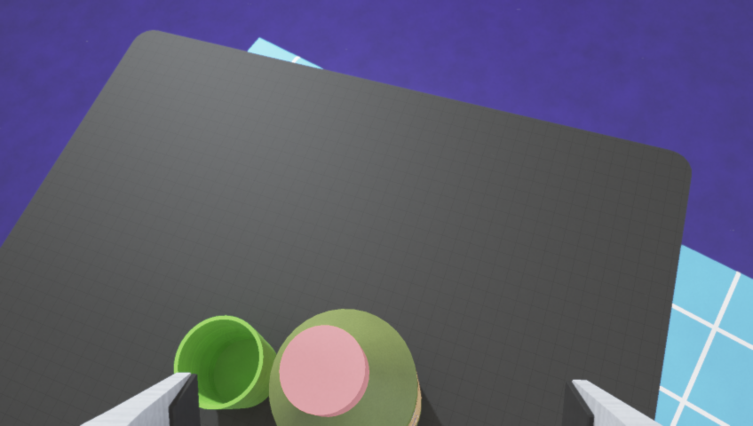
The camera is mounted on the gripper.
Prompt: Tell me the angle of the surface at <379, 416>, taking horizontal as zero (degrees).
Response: 58

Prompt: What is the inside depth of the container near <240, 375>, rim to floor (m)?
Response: 0.04

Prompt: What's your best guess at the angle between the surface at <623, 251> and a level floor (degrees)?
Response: 0

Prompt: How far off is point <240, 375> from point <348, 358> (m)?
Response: 0.17

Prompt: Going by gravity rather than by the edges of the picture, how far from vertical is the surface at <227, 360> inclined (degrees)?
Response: 90

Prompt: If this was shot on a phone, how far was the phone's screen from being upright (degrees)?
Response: 66

